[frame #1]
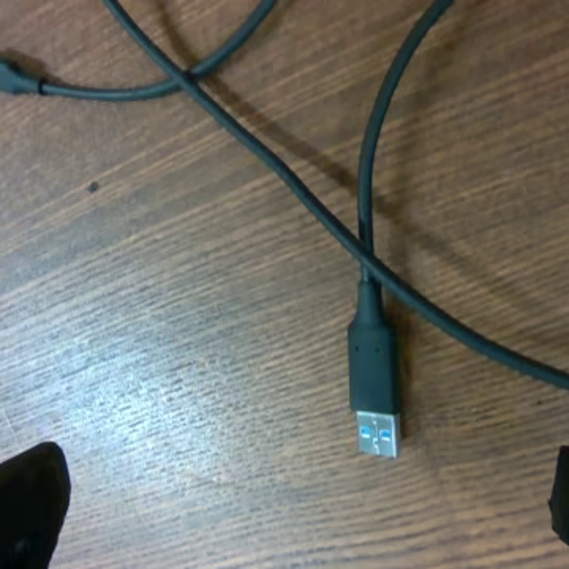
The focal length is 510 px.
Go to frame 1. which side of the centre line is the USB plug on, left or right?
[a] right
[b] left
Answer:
a
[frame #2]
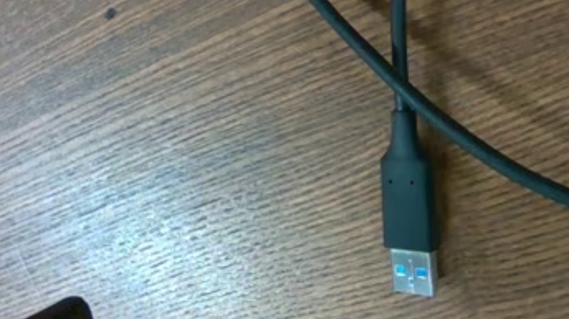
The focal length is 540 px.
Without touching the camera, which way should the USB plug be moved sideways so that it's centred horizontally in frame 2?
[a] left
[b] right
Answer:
a
